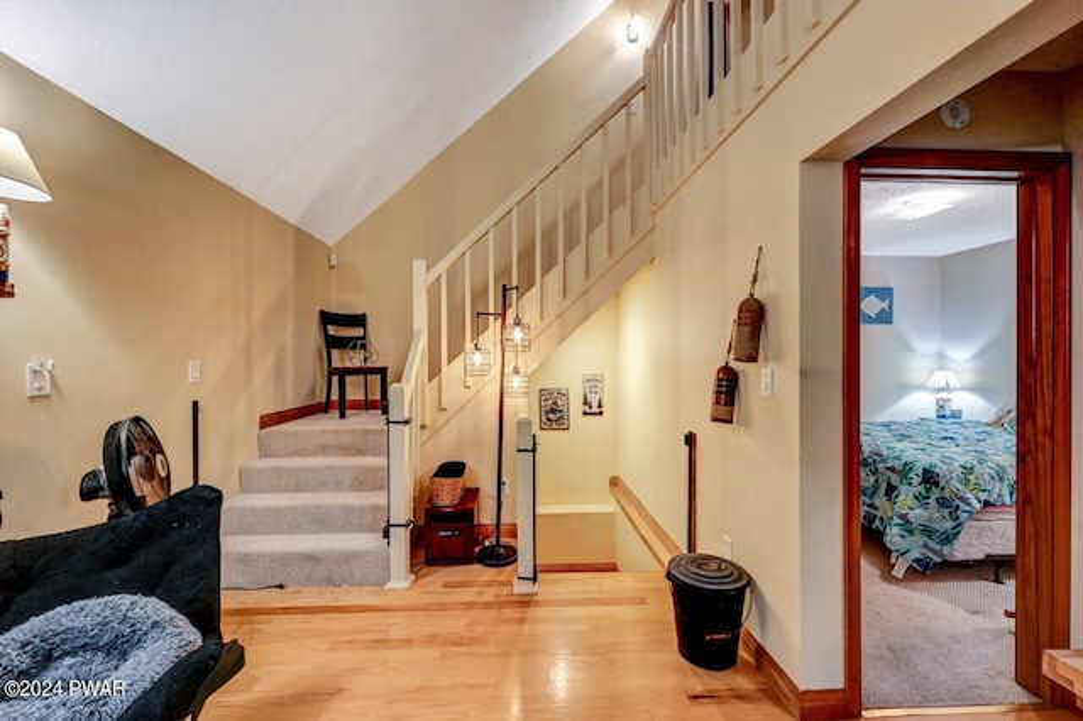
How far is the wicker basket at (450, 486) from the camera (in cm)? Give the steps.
Edge pixels: (448, 460), (448, 507)
Physical span ≈ 29.4 cm
Apparent span = 507 − 460 = 47 px
Focal length ≈ 460 px
Depth = focal length × physical span ÷ apparent span = 460 × 29.4 ÷ 47 = 287.7 cm
